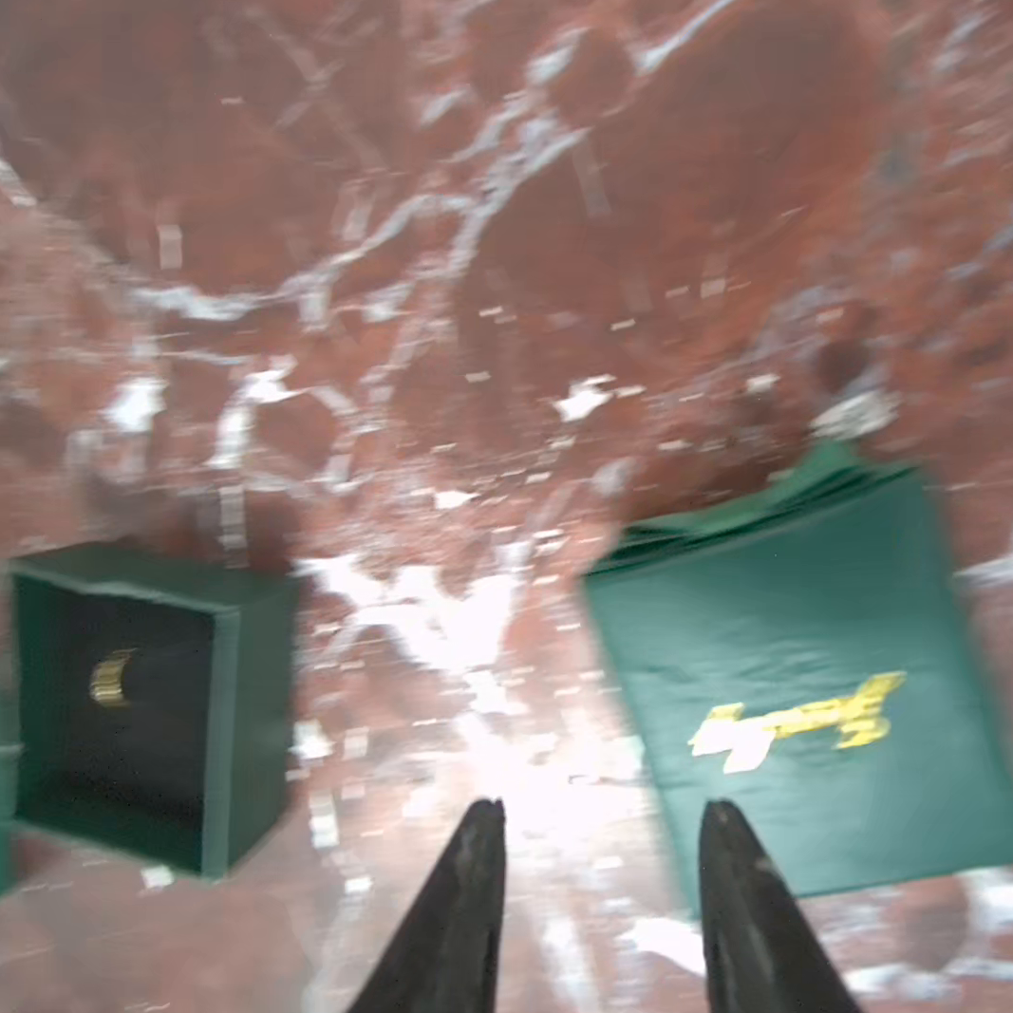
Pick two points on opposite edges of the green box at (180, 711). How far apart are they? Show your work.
Real size: about 8.7 cm
Edges: (19, 704), (291, 717)
Size in pixels = sqrt((291 - 19)^2 + (717 - 704)^2) = 272 px
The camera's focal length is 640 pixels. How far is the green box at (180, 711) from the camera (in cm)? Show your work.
Depth = focal length * real size / size in pixels = 640 * 8.7 / 272 = 20.5 cm
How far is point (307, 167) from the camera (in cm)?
20.4
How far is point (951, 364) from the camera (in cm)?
17.1
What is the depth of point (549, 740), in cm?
20.0
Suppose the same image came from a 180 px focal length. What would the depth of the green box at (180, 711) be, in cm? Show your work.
Depth = focal length * real size / size in pixels = 180 * 8.7 / 272 = 5.8 cm
